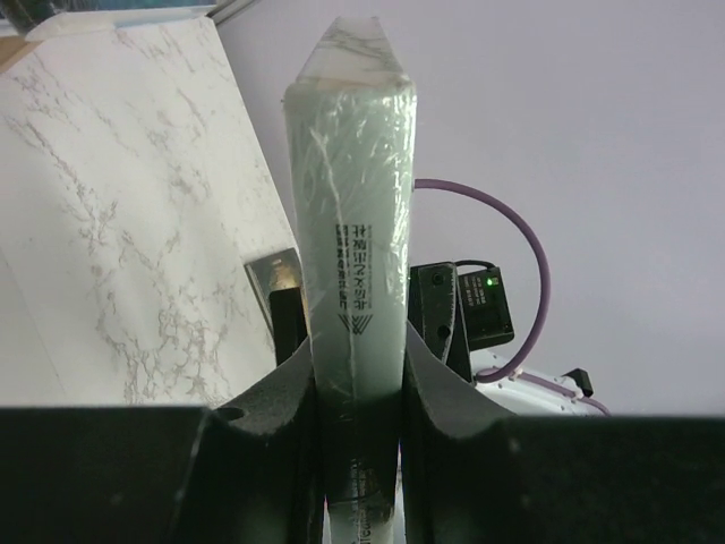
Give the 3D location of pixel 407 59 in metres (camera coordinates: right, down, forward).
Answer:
(0.067, -0.379, 0.782)

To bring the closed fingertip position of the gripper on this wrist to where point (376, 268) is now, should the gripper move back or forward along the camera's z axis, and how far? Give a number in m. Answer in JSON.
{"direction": "back", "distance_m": 0.074}

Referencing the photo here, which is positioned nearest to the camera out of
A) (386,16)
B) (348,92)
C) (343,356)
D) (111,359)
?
(348,92)

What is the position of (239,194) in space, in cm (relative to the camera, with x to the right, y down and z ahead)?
(-22.0, -13.4, 75.1)

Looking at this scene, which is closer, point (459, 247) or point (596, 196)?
point (596, 196)

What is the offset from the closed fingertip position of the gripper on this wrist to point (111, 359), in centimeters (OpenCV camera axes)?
(-26.6, 7.1, 30.8)

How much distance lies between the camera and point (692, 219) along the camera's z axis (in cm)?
70.1

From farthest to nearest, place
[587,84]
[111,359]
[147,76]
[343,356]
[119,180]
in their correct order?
1. [587,84]
2. [147,76]
3. [119,180]
4. [111,359]
5. [343,356]

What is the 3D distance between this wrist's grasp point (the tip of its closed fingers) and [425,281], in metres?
0.13

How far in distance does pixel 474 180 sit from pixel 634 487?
80.0cm

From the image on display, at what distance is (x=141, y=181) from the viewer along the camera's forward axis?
0.56 meters

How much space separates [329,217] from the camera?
0.07 m

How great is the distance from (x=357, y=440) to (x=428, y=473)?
27mm

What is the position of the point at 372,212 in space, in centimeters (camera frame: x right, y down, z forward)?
(0.0, -1.0, 7.0)

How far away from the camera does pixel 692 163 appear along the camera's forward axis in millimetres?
685

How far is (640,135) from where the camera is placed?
698 millimetres

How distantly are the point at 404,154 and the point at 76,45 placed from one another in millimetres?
647

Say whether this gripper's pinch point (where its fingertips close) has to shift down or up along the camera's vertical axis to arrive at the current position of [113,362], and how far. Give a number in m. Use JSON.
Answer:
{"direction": "down", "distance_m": 0.074}

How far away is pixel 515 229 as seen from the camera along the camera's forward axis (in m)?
0.79

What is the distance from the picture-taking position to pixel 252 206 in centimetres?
77.3

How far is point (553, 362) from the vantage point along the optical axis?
820mm

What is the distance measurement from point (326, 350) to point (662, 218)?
2.630 feet

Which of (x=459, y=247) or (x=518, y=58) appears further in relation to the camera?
(x=459, y=247)

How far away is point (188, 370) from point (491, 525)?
560 millimetres

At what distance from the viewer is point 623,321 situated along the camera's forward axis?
76.8 centimetres

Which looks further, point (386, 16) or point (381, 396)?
point (386, 16)

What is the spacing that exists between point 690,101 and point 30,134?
2.869 feet
